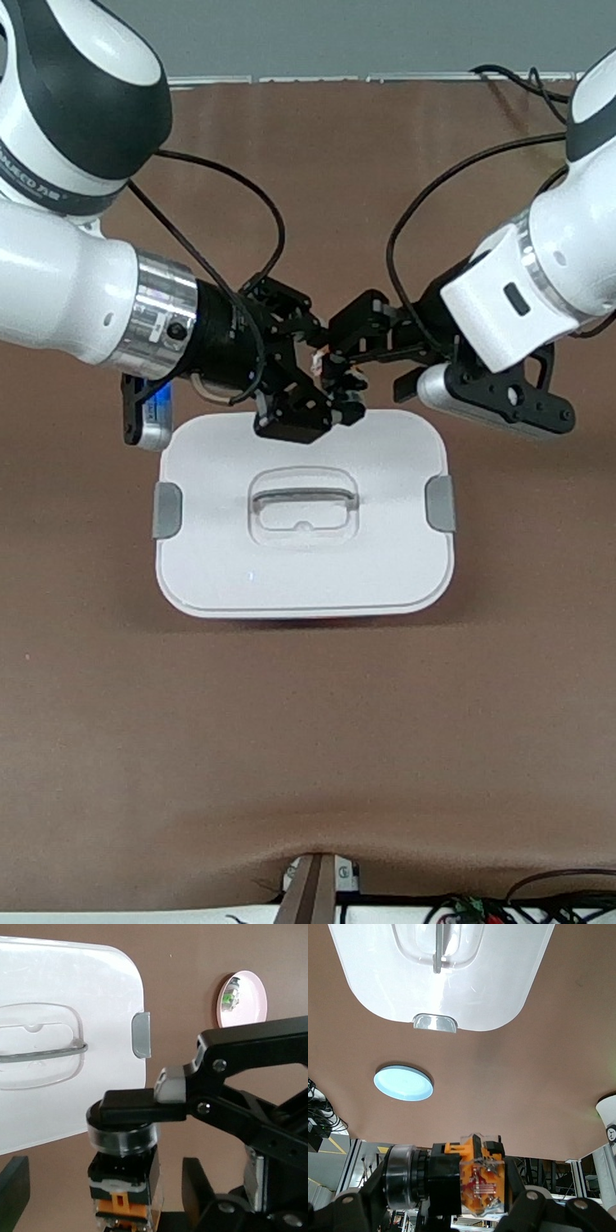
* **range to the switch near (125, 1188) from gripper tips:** 0.02 m.
